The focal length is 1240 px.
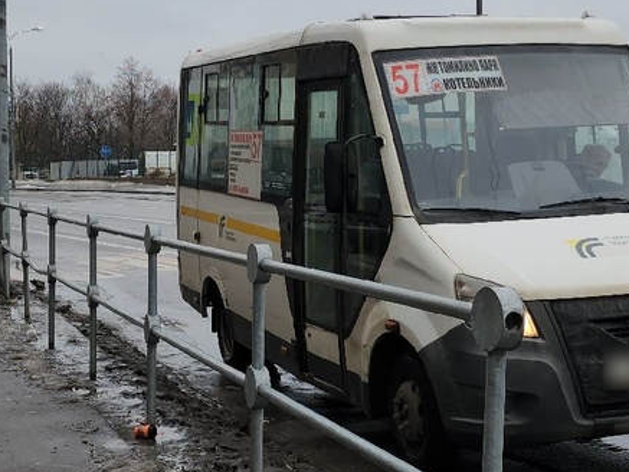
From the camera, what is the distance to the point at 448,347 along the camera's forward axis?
5.88 m

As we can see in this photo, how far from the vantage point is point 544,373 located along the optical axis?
5.65m

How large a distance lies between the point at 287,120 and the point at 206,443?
88.0 inches

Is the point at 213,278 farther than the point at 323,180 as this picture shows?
Yes

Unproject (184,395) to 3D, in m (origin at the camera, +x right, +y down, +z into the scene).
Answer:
(-0.85, 1.06, 8.42)

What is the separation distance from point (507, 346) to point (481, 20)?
14.2 ft

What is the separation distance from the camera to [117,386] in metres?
8.84

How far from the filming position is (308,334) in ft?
25.1

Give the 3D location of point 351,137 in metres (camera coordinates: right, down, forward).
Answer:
(0.21, -0.56, 7.04)

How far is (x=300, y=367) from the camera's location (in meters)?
7.79

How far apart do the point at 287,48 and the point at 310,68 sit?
475 millimetres

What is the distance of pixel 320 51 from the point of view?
7549 mm

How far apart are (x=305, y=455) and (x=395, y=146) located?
5.69 ft

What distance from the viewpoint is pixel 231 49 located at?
370 inches

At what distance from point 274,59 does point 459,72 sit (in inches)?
71.5

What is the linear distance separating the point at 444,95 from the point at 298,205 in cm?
140

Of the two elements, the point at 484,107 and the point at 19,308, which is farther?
the point at 19,308

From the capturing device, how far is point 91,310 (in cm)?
883

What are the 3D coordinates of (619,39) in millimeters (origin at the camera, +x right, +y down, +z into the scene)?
(1832, -1182, 7329)

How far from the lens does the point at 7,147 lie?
50.6ft

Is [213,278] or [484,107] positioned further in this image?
[213,278]

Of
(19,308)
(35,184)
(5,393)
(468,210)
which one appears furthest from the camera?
(35,184)

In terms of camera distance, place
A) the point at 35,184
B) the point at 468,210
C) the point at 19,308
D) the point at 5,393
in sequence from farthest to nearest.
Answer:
1. the point at 35,184
2. the point at 19,308
3. the point at 5,393
4. the point at 468,210
